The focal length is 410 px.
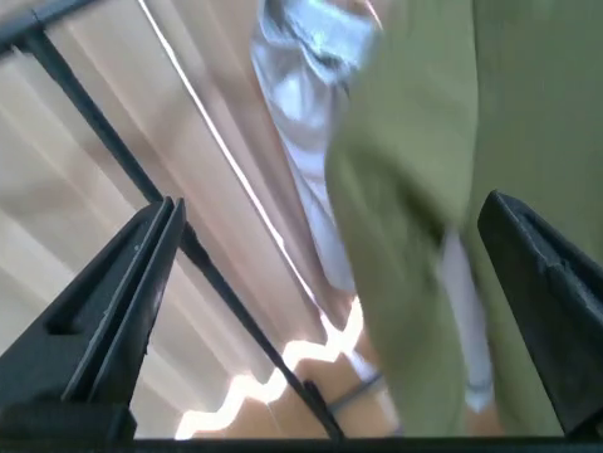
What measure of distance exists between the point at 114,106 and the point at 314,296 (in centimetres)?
63.2

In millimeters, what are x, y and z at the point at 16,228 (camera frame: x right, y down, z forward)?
(-461, 3, 651)

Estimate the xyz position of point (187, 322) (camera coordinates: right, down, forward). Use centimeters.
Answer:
(-25.1, 21.1, 89.5)

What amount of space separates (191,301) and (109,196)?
28.9 centimetres

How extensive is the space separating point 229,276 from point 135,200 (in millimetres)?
270

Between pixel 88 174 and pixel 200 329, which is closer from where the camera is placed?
pixel 88 174

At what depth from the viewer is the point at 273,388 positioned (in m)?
1.155

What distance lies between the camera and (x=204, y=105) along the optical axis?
2.206ft

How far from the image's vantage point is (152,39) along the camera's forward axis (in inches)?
23.41

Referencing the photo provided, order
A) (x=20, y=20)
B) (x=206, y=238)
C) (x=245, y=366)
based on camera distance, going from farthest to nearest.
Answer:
1. (x=245, y=366)
2. (x=206, y=238)
3. (x=20, y=20)

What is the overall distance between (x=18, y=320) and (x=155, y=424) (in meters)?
0.478

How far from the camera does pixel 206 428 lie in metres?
1.141

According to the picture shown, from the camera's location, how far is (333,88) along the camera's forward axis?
51.4 centimetres

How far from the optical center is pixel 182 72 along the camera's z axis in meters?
0.633

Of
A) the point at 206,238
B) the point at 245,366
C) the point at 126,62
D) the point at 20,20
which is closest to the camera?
the point at 20,20

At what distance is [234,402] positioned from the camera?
1.123m

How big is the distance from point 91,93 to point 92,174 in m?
0.128

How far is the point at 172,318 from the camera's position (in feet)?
2.849

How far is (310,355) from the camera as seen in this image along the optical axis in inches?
45.74

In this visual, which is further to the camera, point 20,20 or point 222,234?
point 222,234

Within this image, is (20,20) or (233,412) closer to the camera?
(20,20)

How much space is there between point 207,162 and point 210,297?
31.1cm

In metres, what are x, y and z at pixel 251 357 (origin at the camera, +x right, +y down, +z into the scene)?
(-0.128, 0.337, 1.047)
